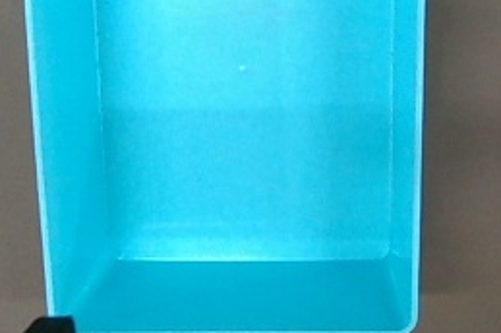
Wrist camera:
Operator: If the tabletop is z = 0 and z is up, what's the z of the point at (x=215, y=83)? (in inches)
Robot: 0.0 in.
